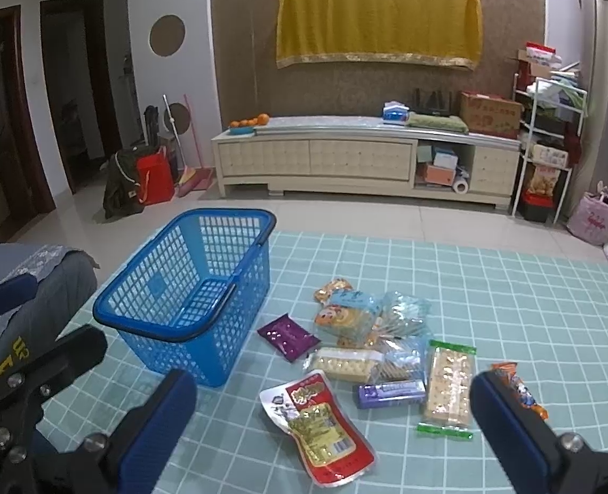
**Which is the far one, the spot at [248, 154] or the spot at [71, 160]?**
spot at [71, 160]

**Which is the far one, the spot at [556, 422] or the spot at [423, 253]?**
spot at [423, 253]

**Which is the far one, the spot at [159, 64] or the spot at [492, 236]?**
spot at [159, 64]

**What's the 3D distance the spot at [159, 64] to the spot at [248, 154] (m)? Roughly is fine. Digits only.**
1.0

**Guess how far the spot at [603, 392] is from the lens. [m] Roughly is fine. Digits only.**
0.3

